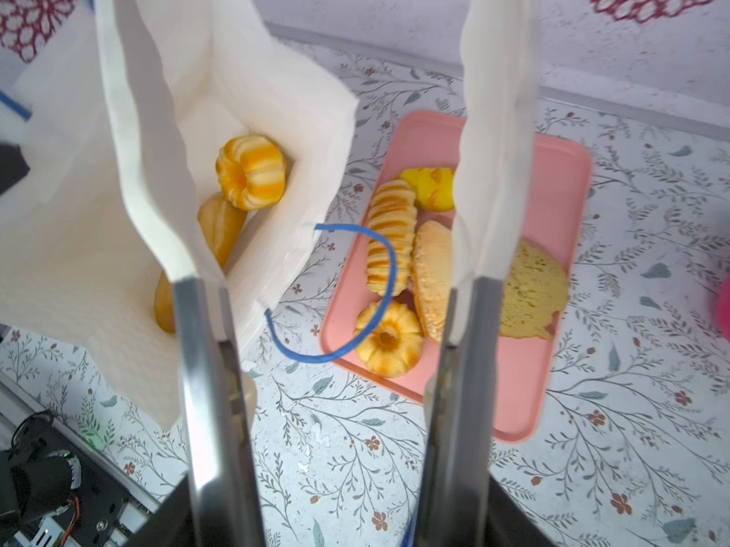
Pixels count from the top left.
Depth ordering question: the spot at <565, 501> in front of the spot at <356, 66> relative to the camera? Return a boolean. true
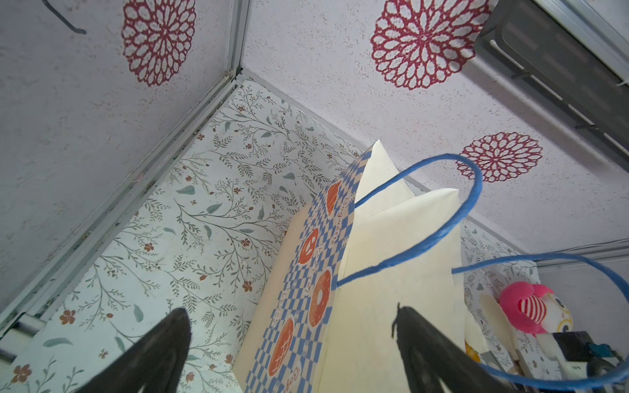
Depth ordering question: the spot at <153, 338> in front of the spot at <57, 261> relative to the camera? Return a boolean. true
